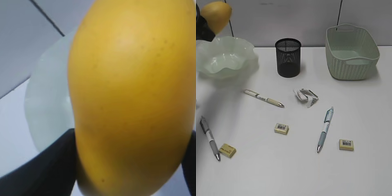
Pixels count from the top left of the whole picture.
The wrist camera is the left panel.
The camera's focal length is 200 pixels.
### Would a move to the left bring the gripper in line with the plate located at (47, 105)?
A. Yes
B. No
A. Yes

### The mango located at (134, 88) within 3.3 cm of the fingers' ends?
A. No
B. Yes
A. No

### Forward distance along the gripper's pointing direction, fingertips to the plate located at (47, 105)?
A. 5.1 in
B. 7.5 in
B. 7.5 in

